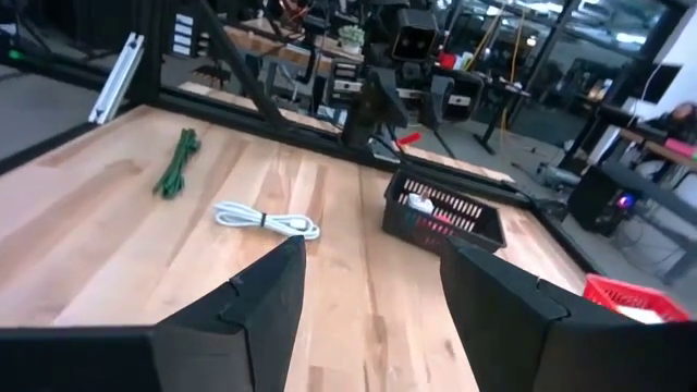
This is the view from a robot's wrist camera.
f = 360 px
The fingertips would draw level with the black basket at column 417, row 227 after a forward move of 11.8 inches.
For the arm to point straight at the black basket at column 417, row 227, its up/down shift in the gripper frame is 5.4 inches down.
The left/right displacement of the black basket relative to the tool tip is 3.0 inches right.
